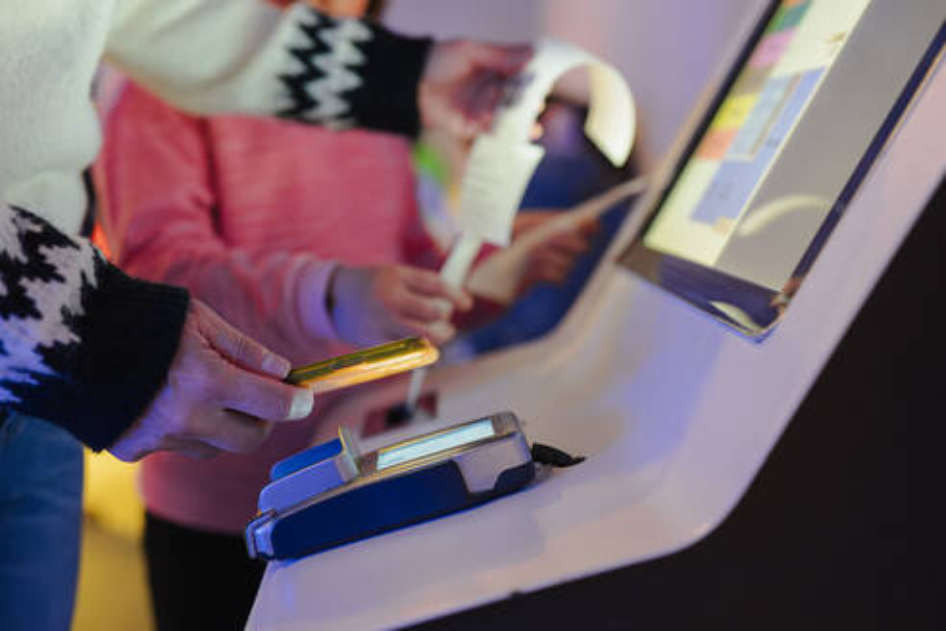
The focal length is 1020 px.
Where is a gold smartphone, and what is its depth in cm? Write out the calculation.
Pixel: (366, 364)
Edges: (287, 381), (435, 349)
Apparent size = √((435 − 287)² + (381 − 349)²) = 151 px
Real size ≈ 9.1 cm
Distance = focal length × real size ÷ apparent size = 1020 × 9.1 ÷ 151 = 61.5 cm
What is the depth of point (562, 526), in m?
0.590
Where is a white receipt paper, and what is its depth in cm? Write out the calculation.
Pixel: (522, 156)
Edges: (460, 229), (606, 64)
Apparent size = √((606 − 460)² + (229 − 64)²) = 220 px
Real size ≈ 17.4 cm
Distance = focal length × real size ÷ apparent size = 1020 × 17.4 ÷ 220 = 80.7 cm
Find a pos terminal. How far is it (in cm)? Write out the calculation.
Pixel: (385, 485)
Edges: (247, 528), (527, 447)
Apparent size = √((527 − 247)² + (528 − 447)²) = 291 px
Real size ≈ 17.1 cm
Distance = focal length × real size ÷ apparent size = 1020 × 17.1 ÷ 291 = 59.9 cm
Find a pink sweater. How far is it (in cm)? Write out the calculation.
Pixel: (250, 251)
Edges: (224, 531), (262, 120)
Apparent size = √((262 − 224)² + (531 − 120)²) = 413 px
Real size ≈ 41.1 cm
Distance = focal length × real size ÷ apparent size = 1020 × 41.1 ÷ 413 = 101.5 cm
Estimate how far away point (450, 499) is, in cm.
60.0
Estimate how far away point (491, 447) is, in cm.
59.8
